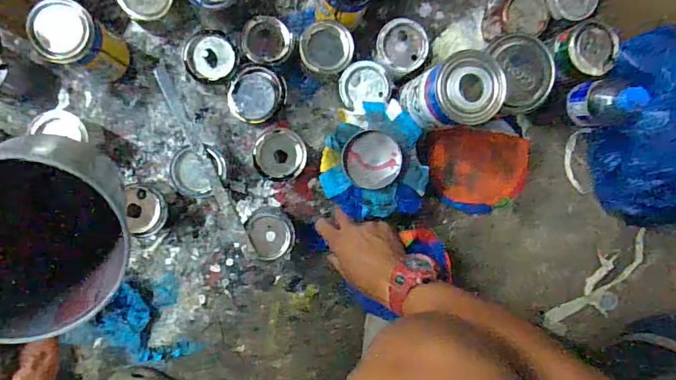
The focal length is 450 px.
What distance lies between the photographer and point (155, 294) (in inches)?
26.21

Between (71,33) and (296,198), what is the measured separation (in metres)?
0.355

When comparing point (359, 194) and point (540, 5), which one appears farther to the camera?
point (540, 5)

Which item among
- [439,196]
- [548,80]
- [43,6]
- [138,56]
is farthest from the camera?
[439,196]

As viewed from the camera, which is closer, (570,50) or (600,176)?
(570,50)

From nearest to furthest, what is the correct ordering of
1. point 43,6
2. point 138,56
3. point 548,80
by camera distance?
point 43,6 → point 548,80 → point 138,56

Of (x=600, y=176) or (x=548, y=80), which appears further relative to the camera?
(x=600, y=176)

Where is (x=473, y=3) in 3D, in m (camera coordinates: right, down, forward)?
(0.214, -0.294, 0.704)

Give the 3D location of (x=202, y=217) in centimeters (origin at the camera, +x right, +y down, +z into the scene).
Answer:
(-20.2, 4.1, 67.0)

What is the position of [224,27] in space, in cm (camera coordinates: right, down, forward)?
(-16.8, -24.0, 65.9)

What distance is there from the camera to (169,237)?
66.6 centimetres

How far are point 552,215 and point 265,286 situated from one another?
48.7 cm

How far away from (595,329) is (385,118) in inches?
20.27

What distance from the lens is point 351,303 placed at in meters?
0.698

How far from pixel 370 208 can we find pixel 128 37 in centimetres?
42.6

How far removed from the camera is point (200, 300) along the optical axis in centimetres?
67.5

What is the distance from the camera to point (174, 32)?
25.51 inches

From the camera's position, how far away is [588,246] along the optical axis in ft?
2.455

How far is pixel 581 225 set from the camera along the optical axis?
748mm

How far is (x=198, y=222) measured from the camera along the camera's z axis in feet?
2.200

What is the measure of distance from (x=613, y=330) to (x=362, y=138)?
1.779 feet

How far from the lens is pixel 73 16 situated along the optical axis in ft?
1.674

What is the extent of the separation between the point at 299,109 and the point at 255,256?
0.238m
